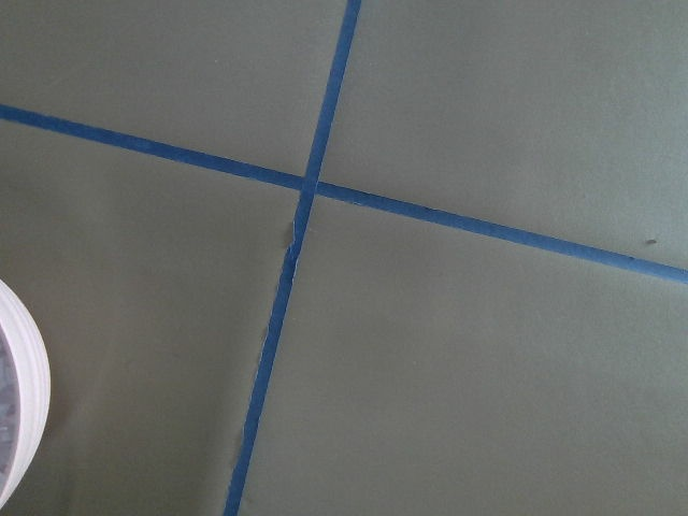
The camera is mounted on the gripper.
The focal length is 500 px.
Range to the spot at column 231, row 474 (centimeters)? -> 35.2
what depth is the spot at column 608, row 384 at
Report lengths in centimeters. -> 37.3
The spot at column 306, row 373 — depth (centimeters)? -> 35.8
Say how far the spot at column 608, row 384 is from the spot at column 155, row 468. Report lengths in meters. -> 0.336
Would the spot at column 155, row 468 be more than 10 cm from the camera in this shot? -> Yes
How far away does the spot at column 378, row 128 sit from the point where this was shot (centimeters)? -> 36.7
